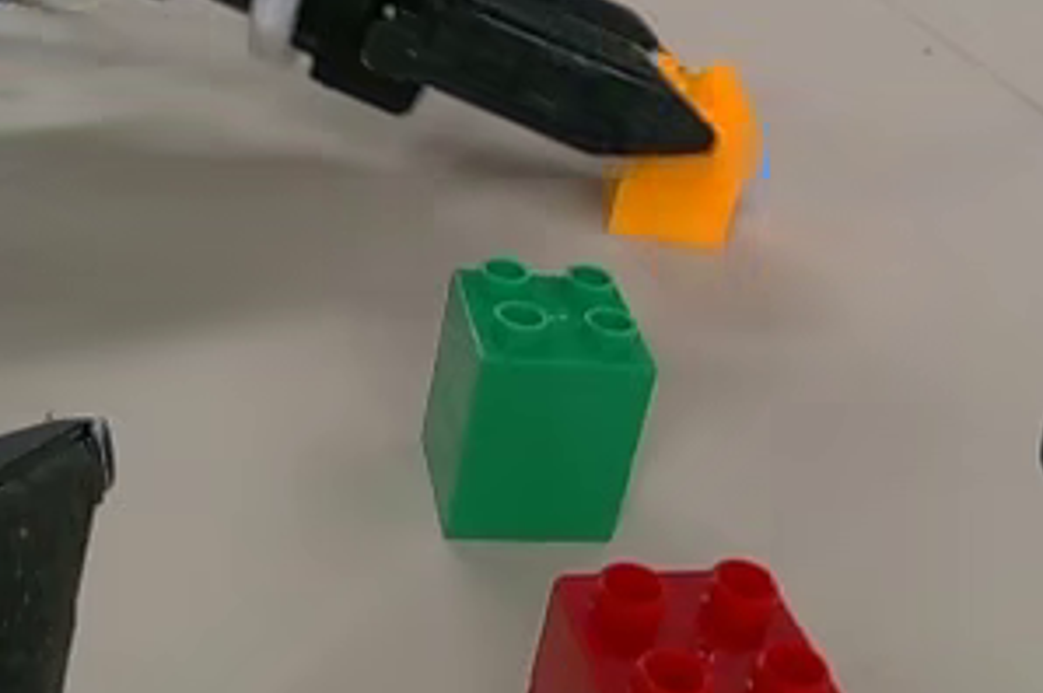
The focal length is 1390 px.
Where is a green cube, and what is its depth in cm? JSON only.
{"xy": [540, 383], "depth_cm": 23.3}
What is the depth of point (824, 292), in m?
0.362
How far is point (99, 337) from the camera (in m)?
0.280
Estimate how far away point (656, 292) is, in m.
0.343
